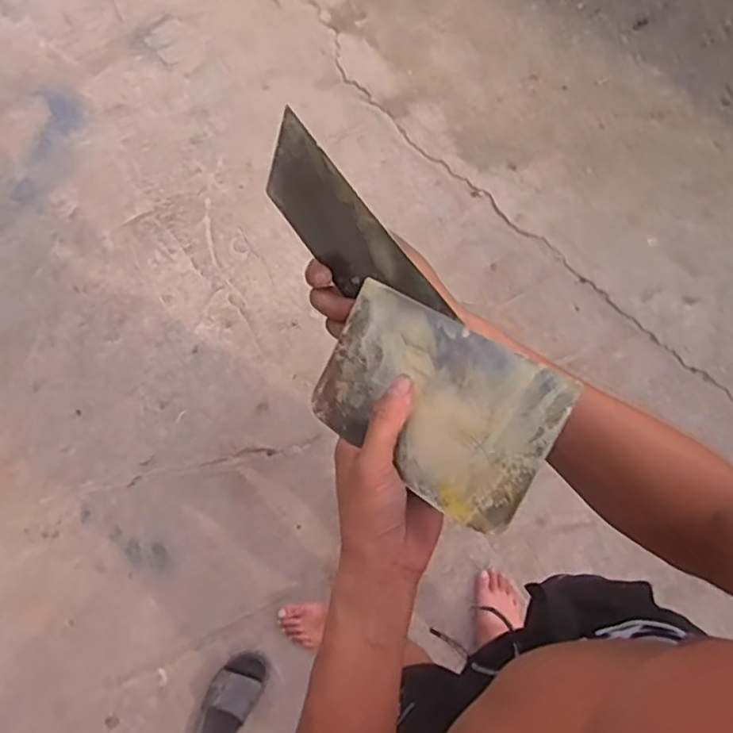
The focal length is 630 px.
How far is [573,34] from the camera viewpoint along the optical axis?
1.99m

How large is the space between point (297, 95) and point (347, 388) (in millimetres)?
1724

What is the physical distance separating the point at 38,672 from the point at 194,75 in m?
1.69

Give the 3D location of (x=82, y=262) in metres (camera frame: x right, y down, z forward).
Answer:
(-0.782, -0.285, 1.742)

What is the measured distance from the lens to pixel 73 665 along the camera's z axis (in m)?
1.38

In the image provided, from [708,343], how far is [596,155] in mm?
641

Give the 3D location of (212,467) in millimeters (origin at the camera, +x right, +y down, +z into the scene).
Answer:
(-370, 242, 1518)

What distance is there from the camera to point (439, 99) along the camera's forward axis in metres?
1.97

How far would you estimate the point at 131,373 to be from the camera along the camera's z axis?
5.305ft

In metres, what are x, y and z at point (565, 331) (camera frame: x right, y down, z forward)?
(0.531, -0.094, 1.694)

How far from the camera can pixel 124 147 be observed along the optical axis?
6.106 feet

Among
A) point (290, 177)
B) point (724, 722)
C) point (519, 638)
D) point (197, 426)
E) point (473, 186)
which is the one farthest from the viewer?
point (473, 186)

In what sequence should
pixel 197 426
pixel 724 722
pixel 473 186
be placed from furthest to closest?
pixel 473 186, pixel 197 426, pixel 724 722

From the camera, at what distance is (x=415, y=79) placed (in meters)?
1.99

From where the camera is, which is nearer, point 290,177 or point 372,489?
point 372,489

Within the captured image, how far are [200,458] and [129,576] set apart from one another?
30.1 centimetres

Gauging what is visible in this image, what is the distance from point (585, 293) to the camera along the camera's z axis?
1.72 m

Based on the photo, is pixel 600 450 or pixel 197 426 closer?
pixel 600 450

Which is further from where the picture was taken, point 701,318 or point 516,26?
point 516,26

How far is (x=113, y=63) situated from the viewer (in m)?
2.00

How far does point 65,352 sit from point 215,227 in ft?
1.69

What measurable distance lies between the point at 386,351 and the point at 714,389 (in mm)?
1506

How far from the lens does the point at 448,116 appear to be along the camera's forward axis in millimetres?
1950
